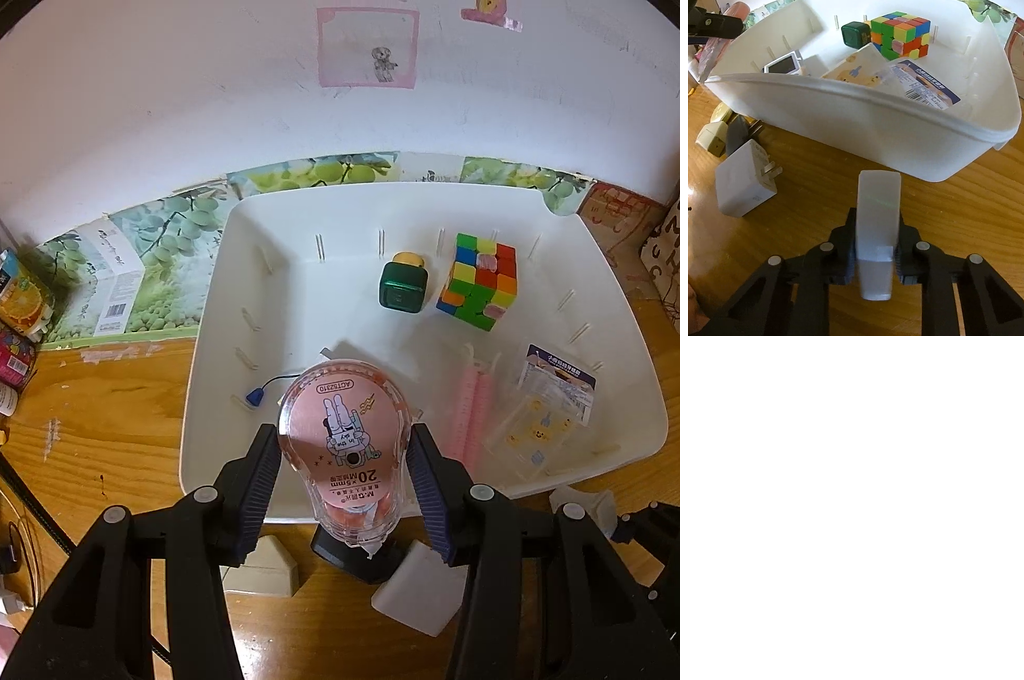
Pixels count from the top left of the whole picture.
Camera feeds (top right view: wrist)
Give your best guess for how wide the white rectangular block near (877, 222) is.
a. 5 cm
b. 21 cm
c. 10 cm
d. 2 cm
d
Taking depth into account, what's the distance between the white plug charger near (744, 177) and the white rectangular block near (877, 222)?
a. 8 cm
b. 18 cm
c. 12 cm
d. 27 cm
c
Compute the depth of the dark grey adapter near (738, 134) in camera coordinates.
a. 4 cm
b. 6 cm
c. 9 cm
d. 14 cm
d
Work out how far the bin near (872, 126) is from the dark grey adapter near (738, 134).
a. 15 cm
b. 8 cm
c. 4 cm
a
